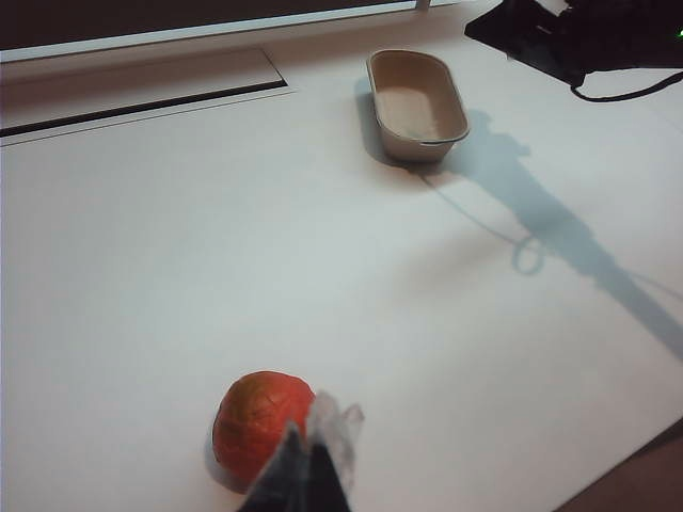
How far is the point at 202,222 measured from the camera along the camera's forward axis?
492mm

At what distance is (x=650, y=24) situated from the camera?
0.37 metres

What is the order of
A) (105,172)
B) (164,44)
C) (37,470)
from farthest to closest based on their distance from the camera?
(164,44), (105,172), (37,470)

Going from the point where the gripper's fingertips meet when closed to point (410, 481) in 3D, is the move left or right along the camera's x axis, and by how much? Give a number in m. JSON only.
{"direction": "right", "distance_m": 0.055}

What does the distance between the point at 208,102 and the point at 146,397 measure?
380 mm

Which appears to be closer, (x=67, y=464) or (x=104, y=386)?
(x=67, y=464)

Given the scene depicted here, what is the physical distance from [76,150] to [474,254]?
0.44m

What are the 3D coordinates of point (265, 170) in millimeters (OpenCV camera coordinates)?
(-97, -99, 550)

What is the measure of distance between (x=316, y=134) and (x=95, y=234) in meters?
0.28

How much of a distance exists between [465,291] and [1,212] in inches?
17.97

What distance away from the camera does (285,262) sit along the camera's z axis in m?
0.48

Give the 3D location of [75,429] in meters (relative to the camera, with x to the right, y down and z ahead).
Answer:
(-0.203, 0.127, 0.358)

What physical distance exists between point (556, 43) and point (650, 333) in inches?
11.68

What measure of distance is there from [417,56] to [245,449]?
551 millimetres

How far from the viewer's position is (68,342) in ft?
1.30

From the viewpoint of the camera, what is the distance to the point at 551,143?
65.9cm

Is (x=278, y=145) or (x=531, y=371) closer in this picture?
(x=531, y=371)

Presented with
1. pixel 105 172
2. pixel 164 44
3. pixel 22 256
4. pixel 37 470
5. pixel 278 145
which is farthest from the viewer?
pixel 164 44

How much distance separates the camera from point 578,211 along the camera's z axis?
0.58 m

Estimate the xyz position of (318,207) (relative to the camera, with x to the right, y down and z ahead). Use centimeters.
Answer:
(-3.5, -5.4, 52.8)

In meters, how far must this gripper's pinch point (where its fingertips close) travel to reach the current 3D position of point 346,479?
0.27

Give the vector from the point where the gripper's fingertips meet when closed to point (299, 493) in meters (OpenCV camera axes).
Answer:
(0.000, 0.005, -0.007)

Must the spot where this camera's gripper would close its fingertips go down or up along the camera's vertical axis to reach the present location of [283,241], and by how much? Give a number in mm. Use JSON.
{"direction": "up", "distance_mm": 54}

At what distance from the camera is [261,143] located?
577 mm

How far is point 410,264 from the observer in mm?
498

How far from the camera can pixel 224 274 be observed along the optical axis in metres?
0.46
